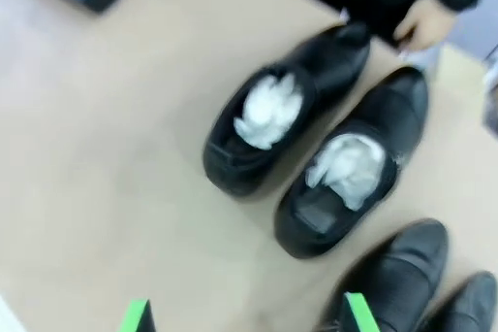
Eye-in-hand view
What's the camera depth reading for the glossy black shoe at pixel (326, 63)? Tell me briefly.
Around 13.9 inches.
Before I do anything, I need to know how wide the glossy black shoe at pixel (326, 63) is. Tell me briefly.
2.9 inches or so.
